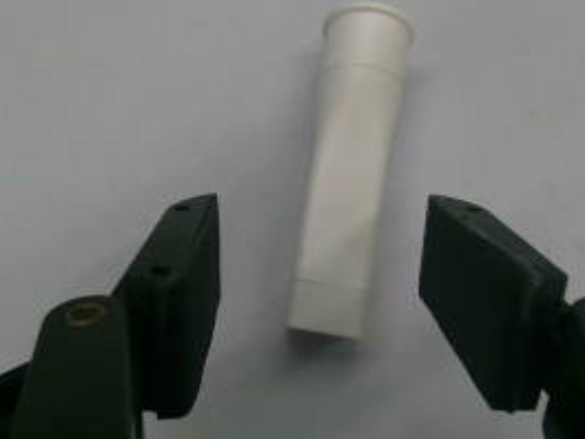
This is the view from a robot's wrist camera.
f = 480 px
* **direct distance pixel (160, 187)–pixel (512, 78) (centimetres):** 11.7
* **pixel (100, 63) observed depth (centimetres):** 16.5
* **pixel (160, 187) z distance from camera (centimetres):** 15.1
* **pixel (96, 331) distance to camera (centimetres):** 6.6
